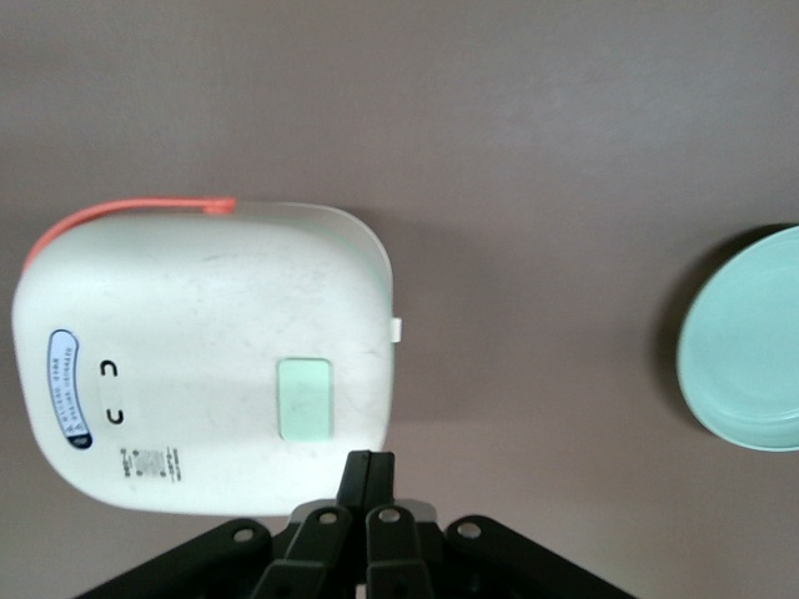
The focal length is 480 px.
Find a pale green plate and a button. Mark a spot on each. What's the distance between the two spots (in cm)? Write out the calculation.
Pale green plate: pixel (749, 343), depth ≈ 41.0 cm
Button: pixel (303, 399), depth ≈ 23.5 cm
Difference across the image ≈ 34.6 cm
Depth difference = 41.0 - 23.5 = 17.5 cm
Distance = √(difference across the image² + depth difference²) = √(34.6² + 17.5²) = 38.8 cm
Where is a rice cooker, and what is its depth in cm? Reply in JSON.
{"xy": [201, 351], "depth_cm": 22.6}
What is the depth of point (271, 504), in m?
0.254
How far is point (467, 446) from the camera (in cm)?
44.9
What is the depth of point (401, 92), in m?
0.369
